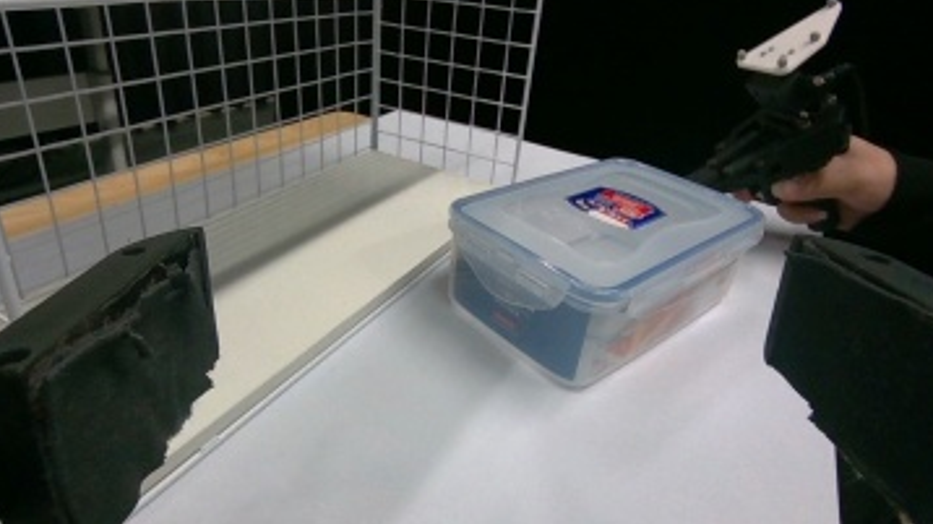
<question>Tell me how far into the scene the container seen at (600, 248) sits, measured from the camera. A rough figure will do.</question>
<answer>I'd say 0.31 meters.</answer>
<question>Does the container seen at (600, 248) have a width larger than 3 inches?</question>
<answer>Yes</answer>
